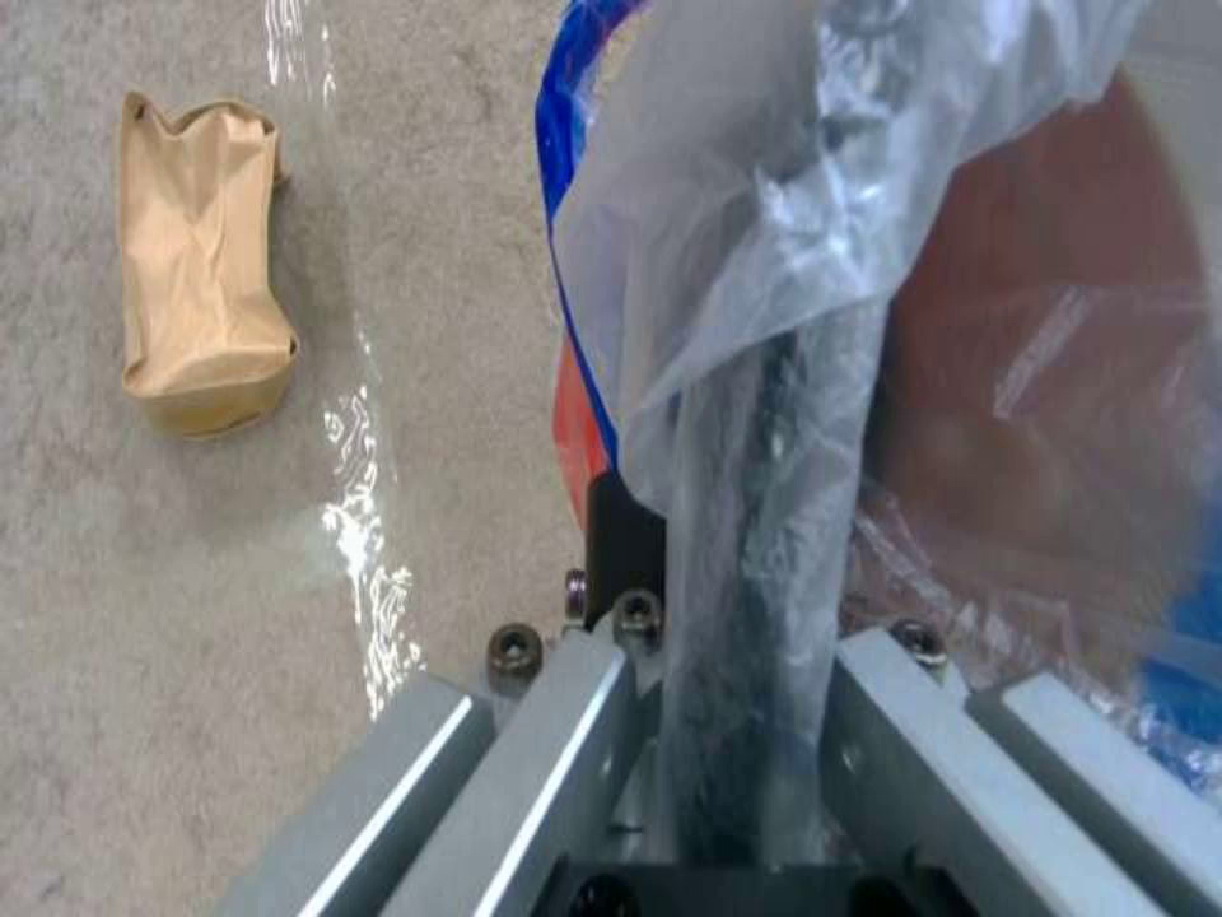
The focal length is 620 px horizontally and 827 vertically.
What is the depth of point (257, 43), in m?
0.43
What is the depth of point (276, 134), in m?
0.36
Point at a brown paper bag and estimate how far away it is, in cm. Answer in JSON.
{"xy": [210, 341], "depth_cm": 35.0}
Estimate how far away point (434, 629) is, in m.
0.43
